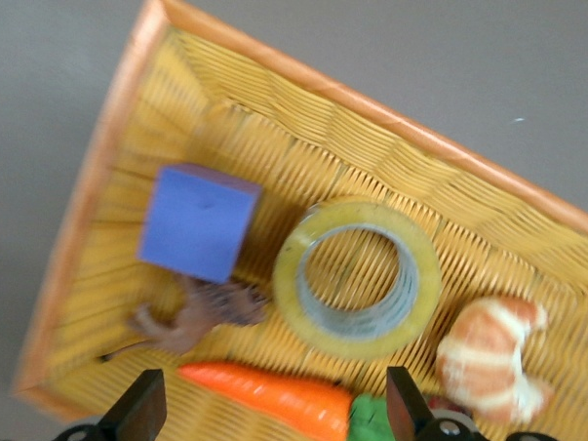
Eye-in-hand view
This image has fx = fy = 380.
I want to add a text label beside the tape on its side facing the gripper. Should it go to the right or left of the tape? Answer: left
Coming at the tape from the side nearest the gripper: is that from the right or left in the image? Answer: left
